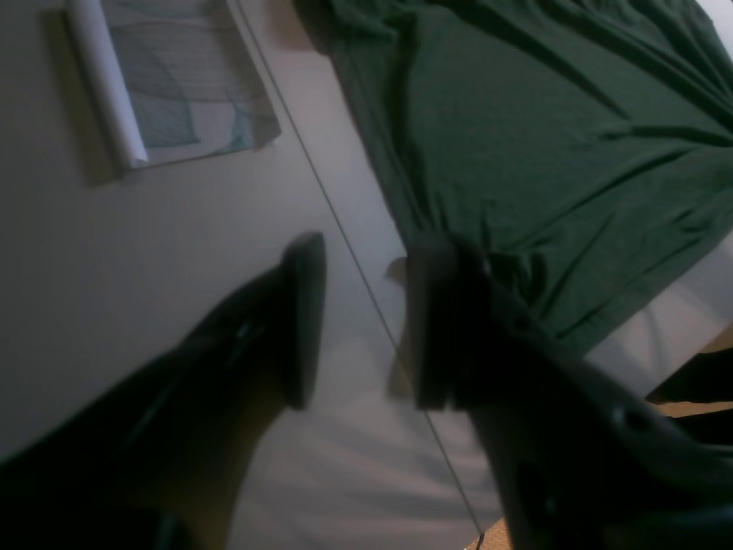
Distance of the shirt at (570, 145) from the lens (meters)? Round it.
0.40 m
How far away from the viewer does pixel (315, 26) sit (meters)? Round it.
0.34 m
